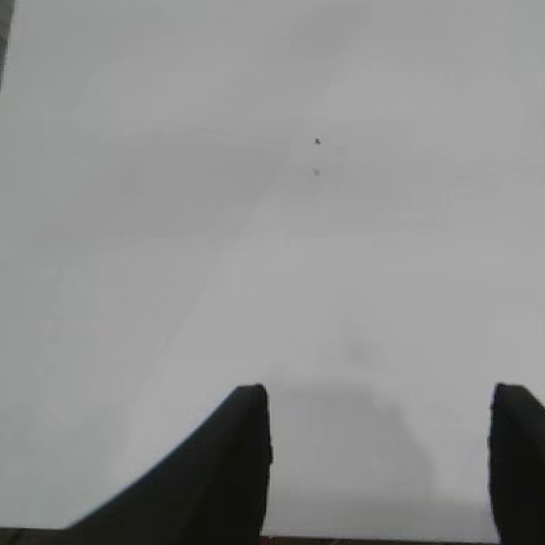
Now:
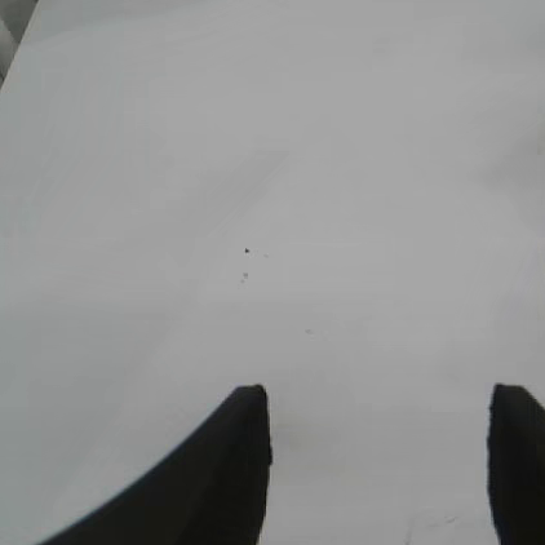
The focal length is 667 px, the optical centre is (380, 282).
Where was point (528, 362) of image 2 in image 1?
out of view
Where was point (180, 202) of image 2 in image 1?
[239, 70]
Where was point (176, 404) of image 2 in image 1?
[248, 315]
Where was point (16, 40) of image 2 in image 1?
out of view
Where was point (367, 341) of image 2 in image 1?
[442, 257]
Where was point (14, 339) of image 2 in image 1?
[85, 233]
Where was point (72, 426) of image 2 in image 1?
[152, 331]
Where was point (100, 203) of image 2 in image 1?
[153, 68]
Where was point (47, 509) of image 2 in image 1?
[137, 411]
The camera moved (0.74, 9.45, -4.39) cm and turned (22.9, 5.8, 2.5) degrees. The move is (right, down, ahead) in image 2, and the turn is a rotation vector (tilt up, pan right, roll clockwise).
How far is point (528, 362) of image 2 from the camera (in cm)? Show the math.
Same point in image 1: out of view, so can't triangulate
Estimated depth ≈ 37.7 cm
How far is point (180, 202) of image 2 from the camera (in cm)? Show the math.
Same point in image 1: (239, 70)
Lens distortion: small
Without the rotation = (239, 70) rotated by (-22.9, -5.8, -2.5) degrees = (170, 349)
Shift in y = 349 - 202 = 147 px
Pixels from centre = 349 - 282 = 67 px
Depth = (focal length * move down - pixels from centre * move ahead) / shift = (667 * 9.45 - 67 * (-4.39)) / 147 = (6303.15 - (-294.13)) / 147 = 6597.28 / 147 = 44.9 cm
